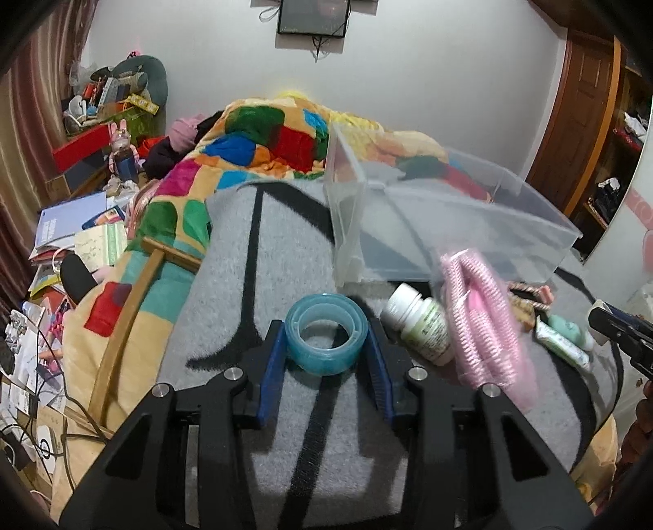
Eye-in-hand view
What is the distance between the camera and the point at 168,365?
Roughly 0.111 m from the viewpoint.
Work out how far the point at 324,202 is from the camera's viewpoint.
It's roughly 0.250 m from the lens.
Is the camera closer to the point at 187,133 than to the point at 378,116?
Yes
Report the depth value at the point at 512,139.
Its depth is about 1.587 m.
